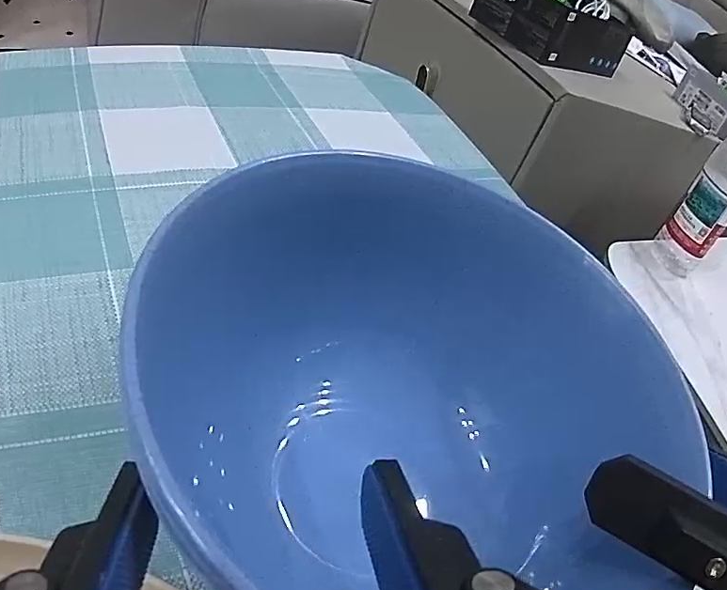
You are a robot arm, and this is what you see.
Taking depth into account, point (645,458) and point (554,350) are 53 mm apart.
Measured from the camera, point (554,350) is 203 mm away.
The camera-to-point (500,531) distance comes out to 184 mm.
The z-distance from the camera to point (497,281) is 210 mm.
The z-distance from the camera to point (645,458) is 165 mm.
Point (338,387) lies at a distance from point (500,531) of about 78 mm.
